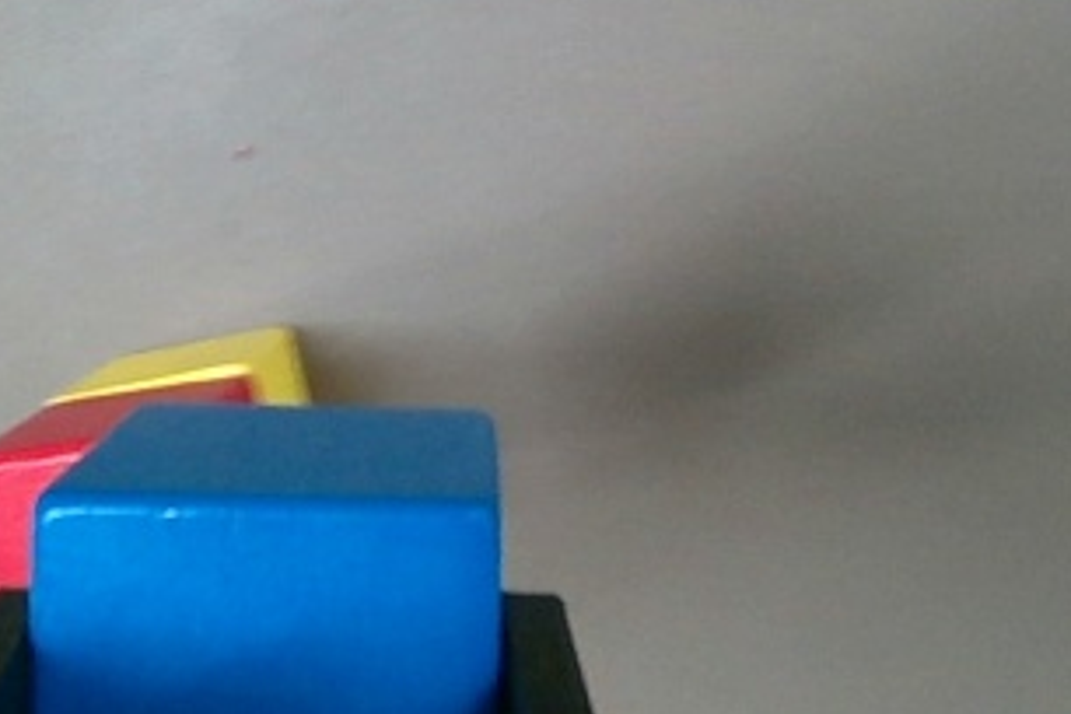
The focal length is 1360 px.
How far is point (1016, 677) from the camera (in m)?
0.335
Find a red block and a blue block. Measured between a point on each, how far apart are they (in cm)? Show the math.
Red block: pixel (1, 484), depth ≈ 25.8 cm
Blue block: pixel (267, 600), depth ≈ 13.8 cm
Offset across the image ≈ 6.2 cm
Depth offset = 25.8 - 13.8 = 12.0 cm
Straight-line distance = sqrt(offset across the image^2 + depth offset^2) = sqrt(6.2^2 + 12.0^2) = 13.5 cm
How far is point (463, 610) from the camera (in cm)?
13.6
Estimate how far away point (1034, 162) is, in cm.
32.5
